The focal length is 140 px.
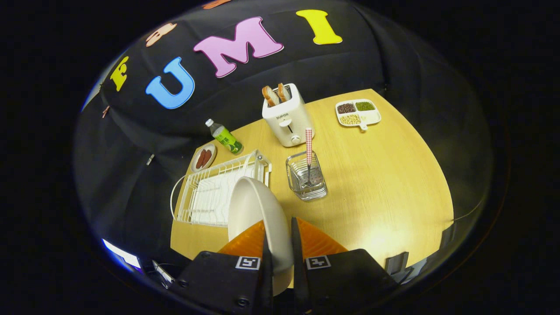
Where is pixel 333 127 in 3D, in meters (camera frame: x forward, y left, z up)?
(0.466, -0.175, 0.142)

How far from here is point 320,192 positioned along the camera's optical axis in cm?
31.7

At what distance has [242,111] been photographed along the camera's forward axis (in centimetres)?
69.5

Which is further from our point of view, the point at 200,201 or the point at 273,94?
the point at 200,201

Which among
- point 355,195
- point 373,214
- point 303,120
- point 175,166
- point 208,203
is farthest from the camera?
point 175,166

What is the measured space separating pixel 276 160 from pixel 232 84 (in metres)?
0.476

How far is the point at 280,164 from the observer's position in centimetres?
46.5

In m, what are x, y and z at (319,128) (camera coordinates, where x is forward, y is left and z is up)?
(0.491, -0.130, 0.142)

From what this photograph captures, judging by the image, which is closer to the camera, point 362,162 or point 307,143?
point 307,143

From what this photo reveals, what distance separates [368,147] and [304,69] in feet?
1.633

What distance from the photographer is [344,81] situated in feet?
1.905

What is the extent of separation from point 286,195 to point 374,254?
296 mm

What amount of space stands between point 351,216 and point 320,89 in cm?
67.0

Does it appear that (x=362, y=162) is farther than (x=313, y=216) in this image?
Yes

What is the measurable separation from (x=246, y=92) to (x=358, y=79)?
60.4 cm

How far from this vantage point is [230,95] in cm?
60.0

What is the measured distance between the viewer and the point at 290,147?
0.492 metres

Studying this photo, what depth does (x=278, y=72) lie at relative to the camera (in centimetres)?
53.0

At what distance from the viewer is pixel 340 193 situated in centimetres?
32.8

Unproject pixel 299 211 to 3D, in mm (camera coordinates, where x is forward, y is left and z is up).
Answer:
(346, -42, -140)

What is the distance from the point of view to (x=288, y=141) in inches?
17.87

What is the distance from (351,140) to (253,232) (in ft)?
1.350

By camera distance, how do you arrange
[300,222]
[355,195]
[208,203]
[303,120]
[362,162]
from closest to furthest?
[300,222] < [355,195] < [362,162] < [303,120] < [208,203]
